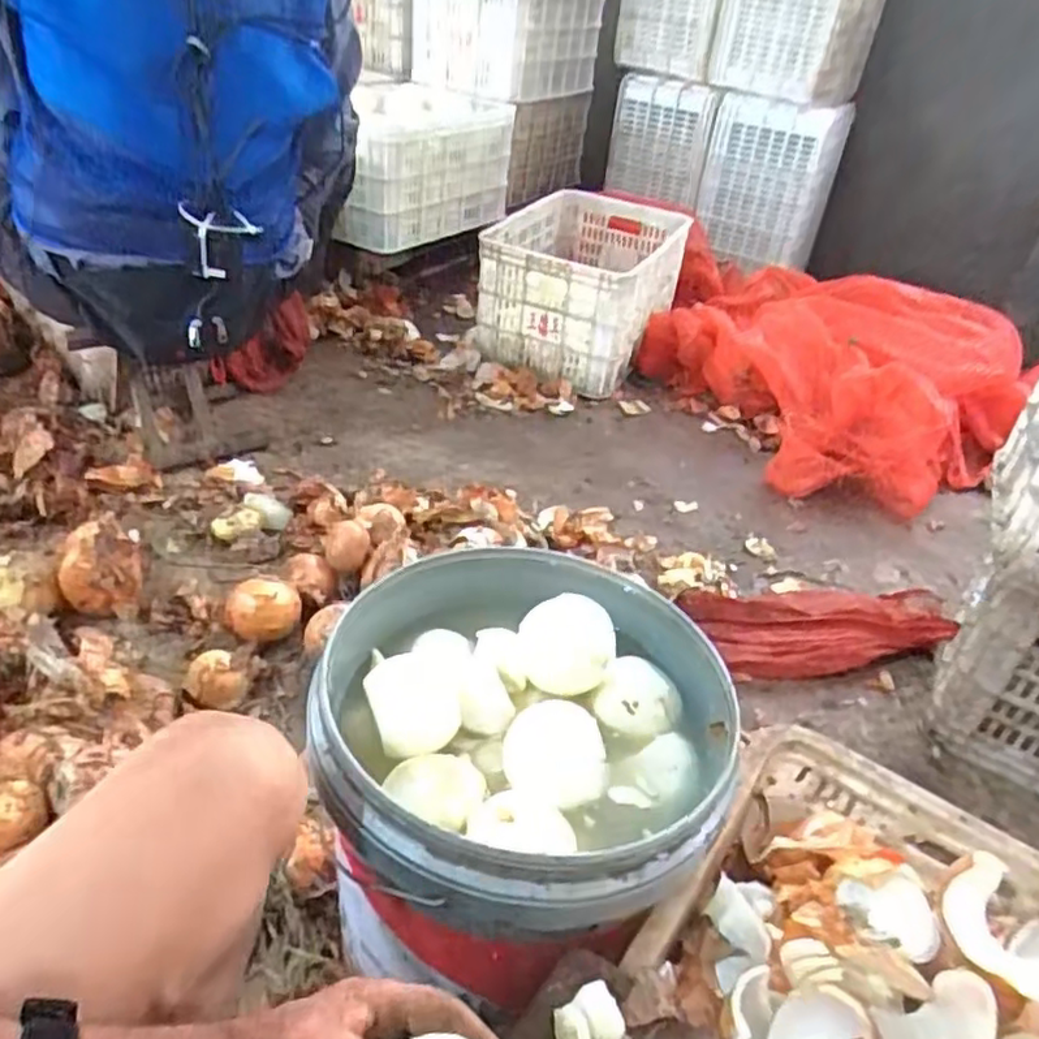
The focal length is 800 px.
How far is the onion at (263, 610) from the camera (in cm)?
104.3
